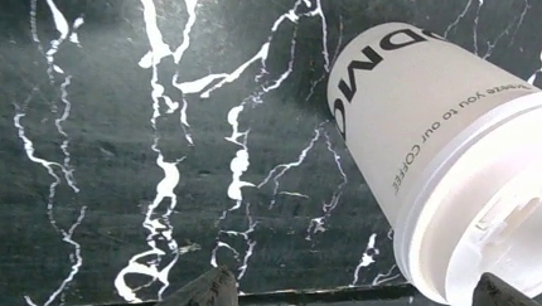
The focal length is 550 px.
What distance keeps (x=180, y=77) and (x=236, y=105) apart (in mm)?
28

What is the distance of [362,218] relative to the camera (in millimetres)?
317

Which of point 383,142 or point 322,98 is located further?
point 322,98

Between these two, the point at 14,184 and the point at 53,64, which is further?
the point at 14,184

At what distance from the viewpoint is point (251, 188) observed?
0.281 meters

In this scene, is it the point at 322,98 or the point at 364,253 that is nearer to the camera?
the point at 322,98

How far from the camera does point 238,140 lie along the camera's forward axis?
0.264 m

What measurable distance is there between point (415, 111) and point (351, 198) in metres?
0.127

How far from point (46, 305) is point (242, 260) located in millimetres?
99

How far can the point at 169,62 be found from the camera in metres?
0.235

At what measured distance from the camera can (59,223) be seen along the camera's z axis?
261 millimetres

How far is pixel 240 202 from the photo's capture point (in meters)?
0.284

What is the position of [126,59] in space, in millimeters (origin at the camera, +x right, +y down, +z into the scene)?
(-55, -36, 230)

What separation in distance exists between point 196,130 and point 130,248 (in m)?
0.072

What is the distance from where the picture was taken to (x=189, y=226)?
0.928 feet

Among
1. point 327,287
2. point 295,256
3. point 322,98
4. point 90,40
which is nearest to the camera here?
point 90,40

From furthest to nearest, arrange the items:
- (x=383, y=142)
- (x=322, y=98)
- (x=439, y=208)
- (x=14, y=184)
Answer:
1. (x=322, y=98)
2. (x=14, y=184)
3. (x=383, y=142)
4. (x=439, y=208)

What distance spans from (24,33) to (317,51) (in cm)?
11.3

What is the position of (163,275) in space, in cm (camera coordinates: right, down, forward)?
(-5.6, 6.5, 29.5)

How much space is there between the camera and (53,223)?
0.851 feet

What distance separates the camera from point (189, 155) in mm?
260

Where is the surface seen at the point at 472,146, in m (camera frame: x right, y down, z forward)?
(0.060, -0.002, 0.158)

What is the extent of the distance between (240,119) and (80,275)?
11.1 cm
